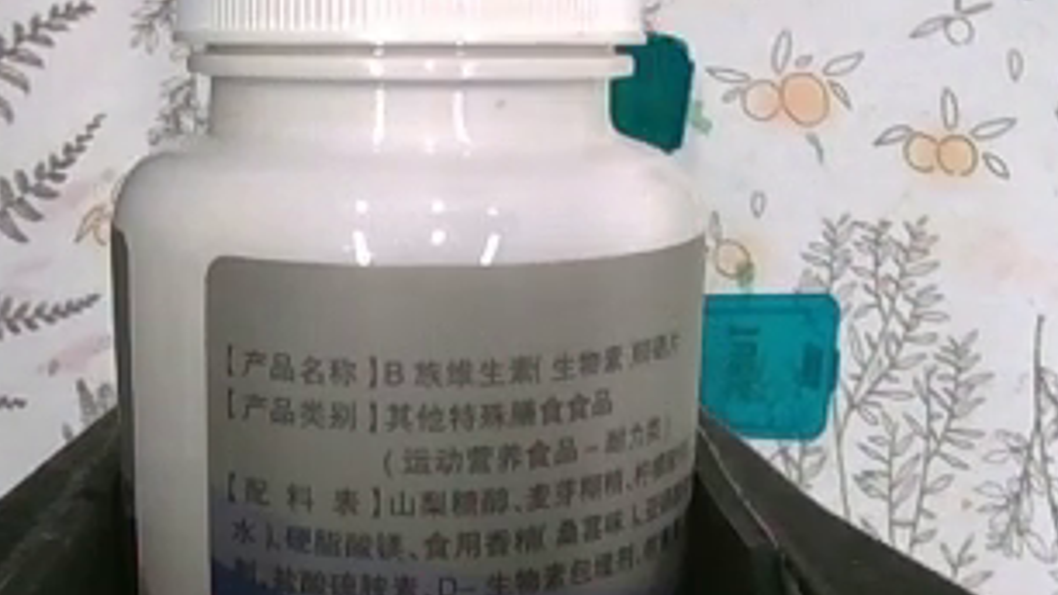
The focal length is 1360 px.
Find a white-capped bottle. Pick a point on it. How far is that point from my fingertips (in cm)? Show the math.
Where the fingertips would meet: at (413, 429), depth ≈ 14.9 cm
White-capped bottle: at (399, 447), depth ≈ 9.5 cm
Forward = object depth − fingertip depth = 9.5 − 14.9 = -5.4 cm
Right of the fingertips ≈ -0.1 cm
Down from the fingertips ≈ -0.6 cm
Straight-line distance = √(forward² + right² + down²) = √((-5.4)² + (-0.1)² + (-0.6)²) = 5.4 cm
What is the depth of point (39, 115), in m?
0.315
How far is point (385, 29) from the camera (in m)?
0.095
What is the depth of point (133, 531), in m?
0.112
